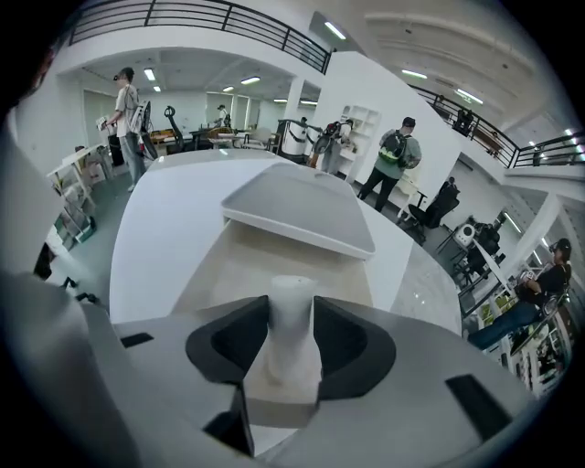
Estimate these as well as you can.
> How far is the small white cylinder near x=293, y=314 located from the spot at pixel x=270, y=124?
31.3 ft
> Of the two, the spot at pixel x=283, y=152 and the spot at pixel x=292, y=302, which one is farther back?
the spot at pixel x=283, y=152
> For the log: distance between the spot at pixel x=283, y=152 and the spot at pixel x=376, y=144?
7.4 ft
